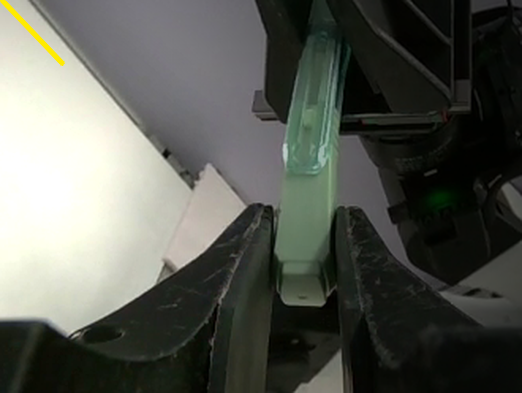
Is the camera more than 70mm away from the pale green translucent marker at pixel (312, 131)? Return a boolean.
True
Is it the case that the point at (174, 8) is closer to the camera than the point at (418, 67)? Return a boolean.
False
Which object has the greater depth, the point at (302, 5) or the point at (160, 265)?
point at (160, 265)
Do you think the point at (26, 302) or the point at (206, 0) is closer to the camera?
point at (26, 302)
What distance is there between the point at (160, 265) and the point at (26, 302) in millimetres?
153
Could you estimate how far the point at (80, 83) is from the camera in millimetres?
591
